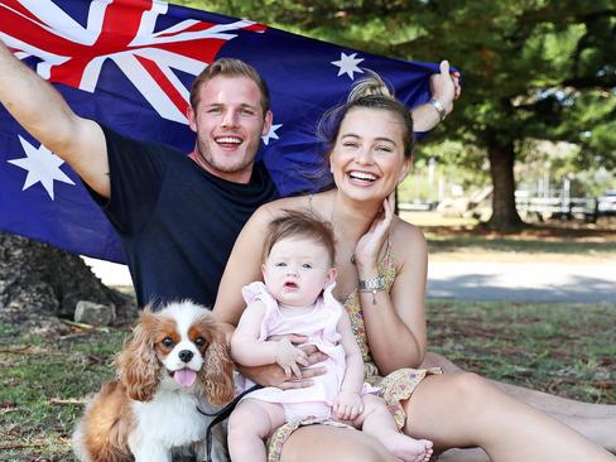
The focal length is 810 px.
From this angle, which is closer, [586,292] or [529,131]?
[586,292]

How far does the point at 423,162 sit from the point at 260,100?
2722cm

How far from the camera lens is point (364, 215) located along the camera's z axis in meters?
3.36

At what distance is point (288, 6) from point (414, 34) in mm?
2283

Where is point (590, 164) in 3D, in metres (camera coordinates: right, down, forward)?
(11.06, -2.60, 32.13)

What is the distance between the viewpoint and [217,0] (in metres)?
13.2

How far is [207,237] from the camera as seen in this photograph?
3.49 meters

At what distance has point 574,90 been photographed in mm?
25530

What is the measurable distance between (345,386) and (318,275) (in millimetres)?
415

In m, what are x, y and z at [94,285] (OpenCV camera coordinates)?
(-2.01, 0.52, 7.60)

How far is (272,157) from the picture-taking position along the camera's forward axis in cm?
489

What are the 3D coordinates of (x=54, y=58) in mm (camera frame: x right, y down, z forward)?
(-1371, -934, 4371)

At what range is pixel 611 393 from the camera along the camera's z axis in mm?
5215

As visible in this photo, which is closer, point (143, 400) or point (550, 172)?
point (143, 400)

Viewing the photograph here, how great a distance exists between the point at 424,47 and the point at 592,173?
55.5 metres

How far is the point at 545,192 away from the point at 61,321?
193ft

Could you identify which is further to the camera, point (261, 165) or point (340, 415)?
point (261, 165)

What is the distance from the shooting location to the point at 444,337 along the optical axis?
23.6 ft

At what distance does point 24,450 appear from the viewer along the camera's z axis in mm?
3757

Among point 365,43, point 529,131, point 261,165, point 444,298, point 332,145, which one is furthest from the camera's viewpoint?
point 529,131

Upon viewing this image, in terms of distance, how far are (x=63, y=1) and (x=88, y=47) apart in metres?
0.27

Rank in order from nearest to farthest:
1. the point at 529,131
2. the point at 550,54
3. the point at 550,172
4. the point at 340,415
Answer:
the point at 340,415 < the point at 550,54 < the point at 529,131 < the point at 550,172

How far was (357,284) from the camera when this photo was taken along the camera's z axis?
3.32 m
